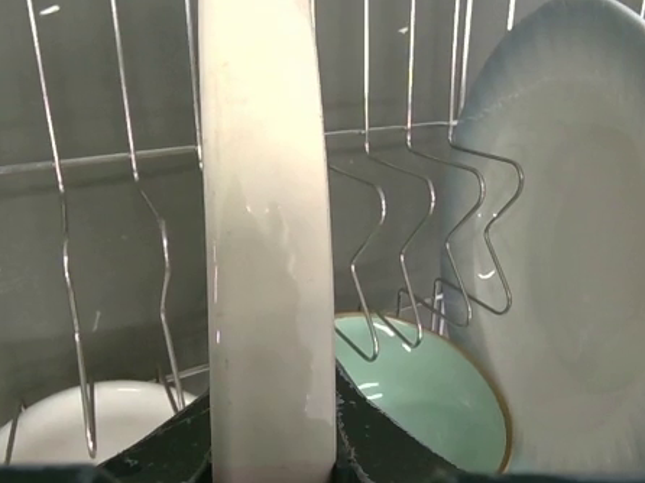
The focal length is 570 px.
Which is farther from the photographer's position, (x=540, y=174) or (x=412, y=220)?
(x=412, y=220)

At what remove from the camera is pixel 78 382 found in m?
0.267

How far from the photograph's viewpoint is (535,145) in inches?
10.44

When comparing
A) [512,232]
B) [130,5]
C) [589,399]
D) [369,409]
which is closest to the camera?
[369,409]

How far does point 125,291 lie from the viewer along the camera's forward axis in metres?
0.270

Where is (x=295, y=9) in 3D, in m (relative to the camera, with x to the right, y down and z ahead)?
(-0.004, -0.034, 0.086)

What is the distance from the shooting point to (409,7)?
0.327 meters

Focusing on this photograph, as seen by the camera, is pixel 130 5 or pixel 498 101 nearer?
pixel 130 5

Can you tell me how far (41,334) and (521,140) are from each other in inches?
9.49

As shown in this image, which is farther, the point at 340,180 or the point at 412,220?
the point at 412,220

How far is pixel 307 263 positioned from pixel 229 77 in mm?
28

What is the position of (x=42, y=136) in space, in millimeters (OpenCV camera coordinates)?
(-117, -44, 235)

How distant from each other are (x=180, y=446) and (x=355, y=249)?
10.78 inches

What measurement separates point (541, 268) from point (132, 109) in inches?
8.02

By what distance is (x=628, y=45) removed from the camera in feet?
0.606

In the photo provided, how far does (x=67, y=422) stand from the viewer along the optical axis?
0.746 ft

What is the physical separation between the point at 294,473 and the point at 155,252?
0.219 meters

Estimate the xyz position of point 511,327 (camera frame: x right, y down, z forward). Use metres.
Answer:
(0.097, 0.044, 0.292)

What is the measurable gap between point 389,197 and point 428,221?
4.1cm

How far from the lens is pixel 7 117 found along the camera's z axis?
22.6 centimetres

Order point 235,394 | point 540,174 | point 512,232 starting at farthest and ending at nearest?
1. point 512,232
2. point 540,174
3. point 235,394

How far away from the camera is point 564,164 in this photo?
0.816 ft

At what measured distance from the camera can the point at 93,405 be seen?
0.766ft
